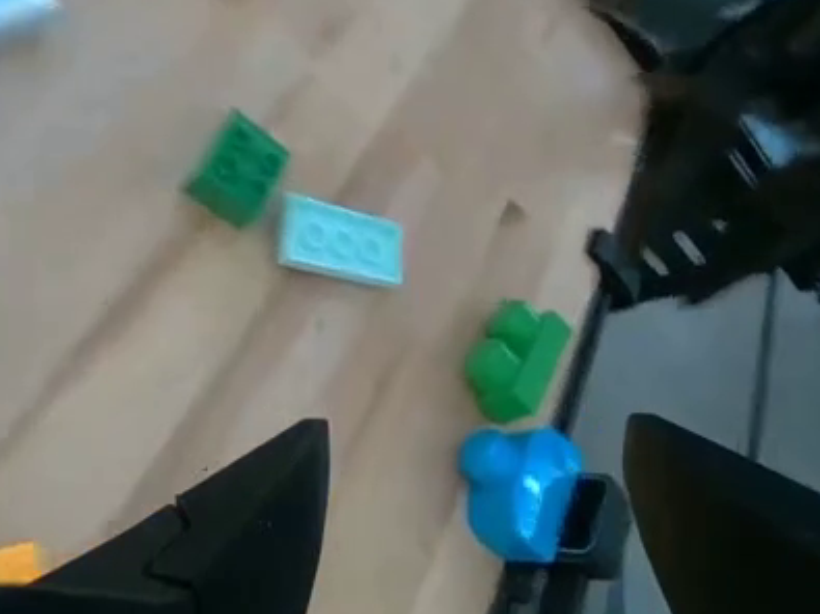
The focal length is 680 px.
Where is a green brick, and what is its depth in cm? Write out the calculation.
Location: (243, 164)
Edge pixels: (216, 212), (265, 130)
Apparent size = sqrt((265 - 216)^2 + (212 - 130)^2) = 96 px
Real size: about 4.2 cm
Depth = focal length * real size / apparent size = 680 * 4.2 / 96 = 29.8 cm
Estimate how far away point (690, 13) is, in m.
0.22
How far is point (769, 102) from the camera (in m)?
0.25
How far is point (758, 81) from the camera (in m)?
0.25
